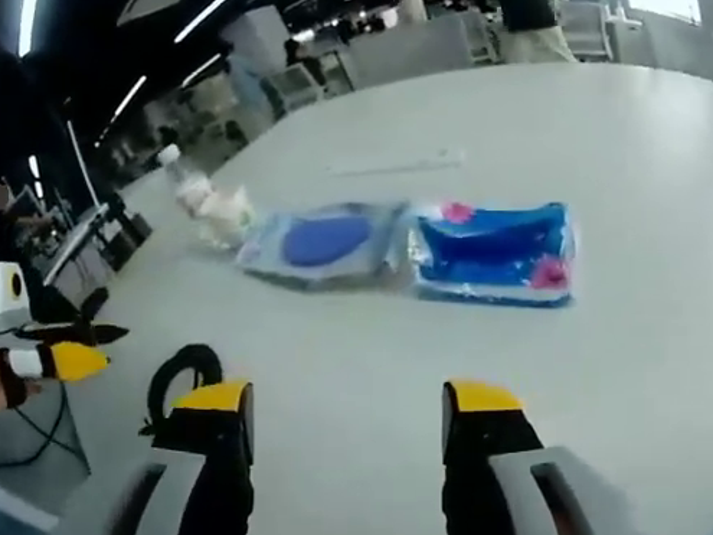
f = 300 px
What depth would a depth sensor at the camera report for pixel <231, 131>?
433.7 centimeters
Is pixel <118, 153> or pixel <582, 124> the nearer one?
pixel <582, 124>
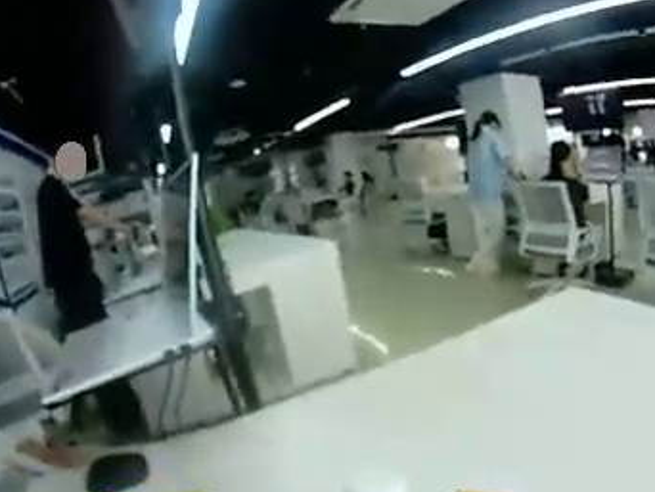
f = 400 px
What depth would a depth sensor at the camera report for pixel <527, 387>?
50.8 centimeters
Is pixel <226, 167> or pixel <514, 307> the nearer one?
pixel <514, 307>
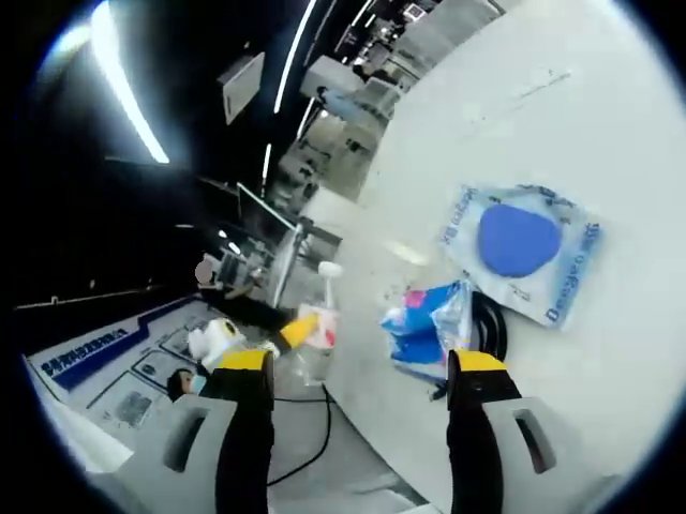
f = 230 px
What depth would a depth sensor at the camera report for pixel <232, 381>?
6.6 centimeters
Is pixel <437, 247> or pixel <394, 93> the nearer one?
pixel <437, 247>
